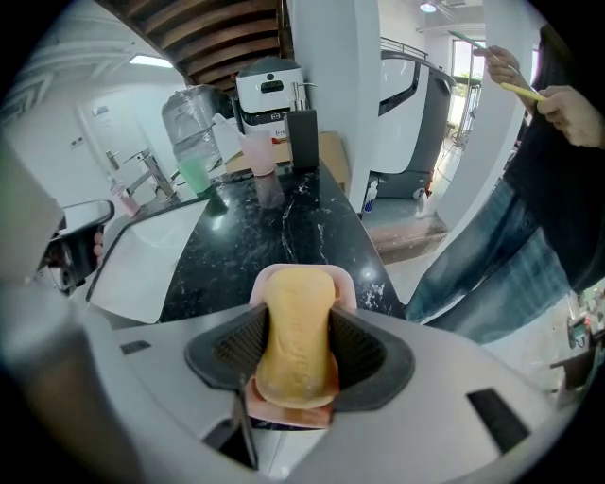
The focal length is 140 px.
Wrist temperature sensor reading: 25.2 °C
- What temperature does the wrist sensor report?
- The wrist sensor reports a temperature of 25.2 °C.
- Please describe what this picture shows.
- A wide-angle view from a gripper shows a yellow bar resembling soap between its dark jaws and a pink dish beneath it, with a dark marbled counter, a sink, cups and a dispenser beyond, and a person standing to the right.
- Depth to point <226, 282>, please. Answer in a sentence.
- The depth is 15.7 cm.
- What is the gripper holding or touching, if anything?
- A yellow bar resembling soap.
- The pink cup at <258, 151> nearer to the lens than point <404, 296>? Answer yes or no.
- Yes
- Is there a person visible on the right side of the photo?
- Yes, there is.
